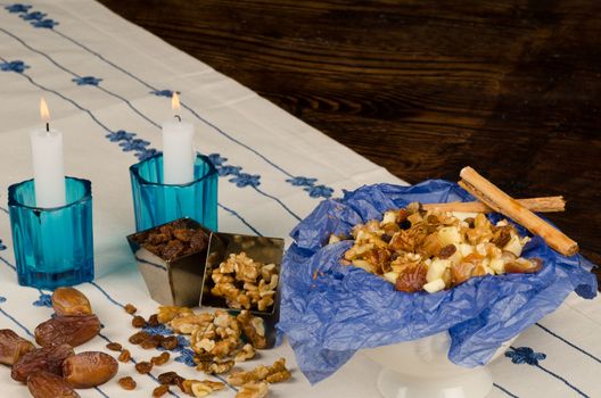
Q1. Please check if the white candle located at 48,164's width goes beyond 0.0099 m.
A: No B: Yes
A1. B: Yes

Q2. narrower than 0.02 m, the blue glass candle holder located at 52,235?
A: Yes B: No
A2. B: No

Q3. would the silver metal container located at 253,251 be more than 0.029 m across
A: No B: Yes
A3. B: Yes

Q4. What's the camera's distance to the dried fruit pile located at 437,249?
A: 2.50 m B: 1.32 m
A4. B: 1.32 m

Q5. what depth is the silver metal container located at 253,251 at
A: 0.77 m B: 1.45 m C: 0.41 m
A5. B: 1.45 m

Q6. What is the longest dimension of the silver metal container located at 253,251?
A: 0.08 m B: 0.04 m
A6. A: 0.08 m

